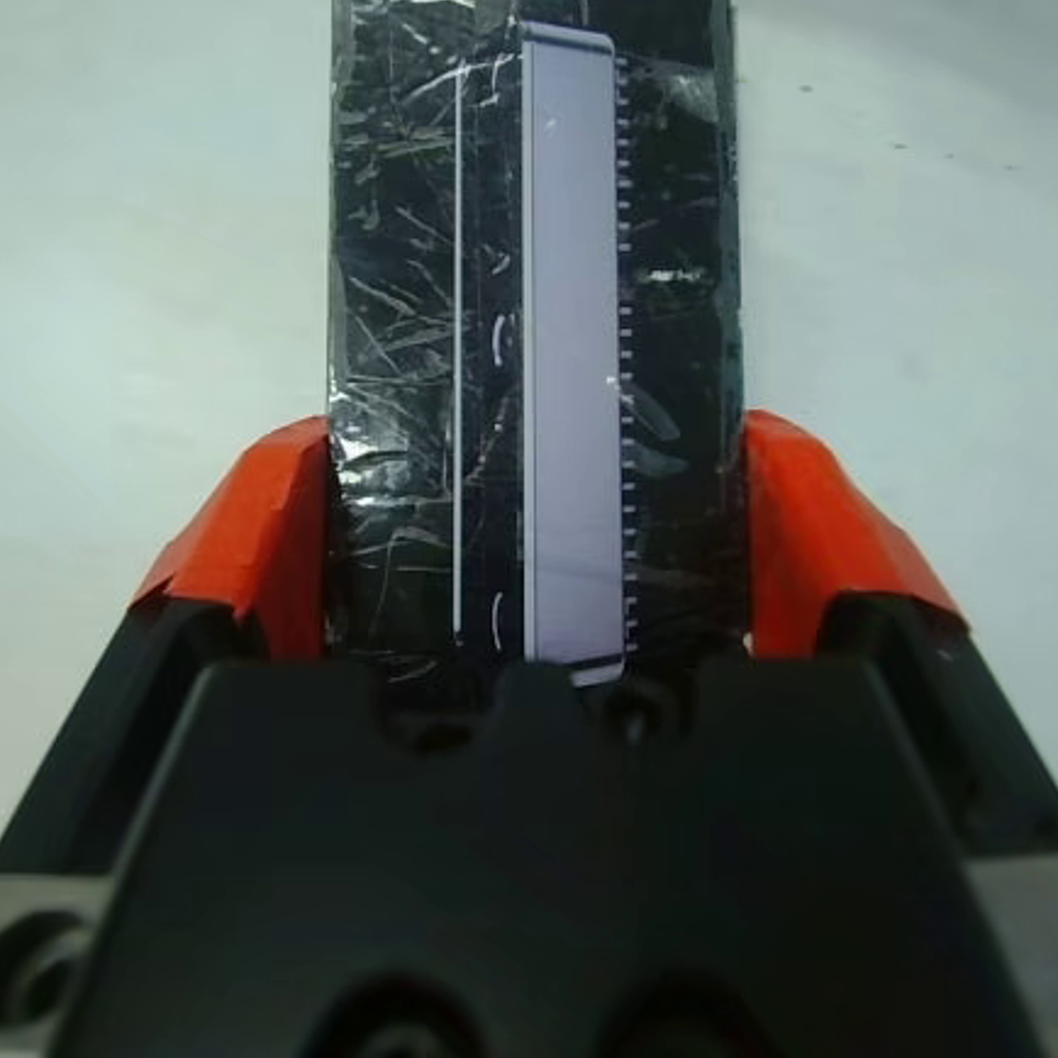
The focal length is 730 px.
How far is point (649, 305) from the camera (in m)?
0.117
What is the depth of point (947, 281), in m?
0.198
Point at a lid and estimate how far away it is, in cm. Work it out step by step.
Location: (530, 252)
Edge pixels: (332, 324), (736, 312)
Apparent size = sqrt((736 - 332)^2 + (324 - 312)^2) = 404 px
Physical size: about 6.5 cm
Distance = focal length * physical size / apparent size = 730 * 6.5 / 404 = 11.7 cm
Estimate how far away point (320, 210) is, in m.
0.173
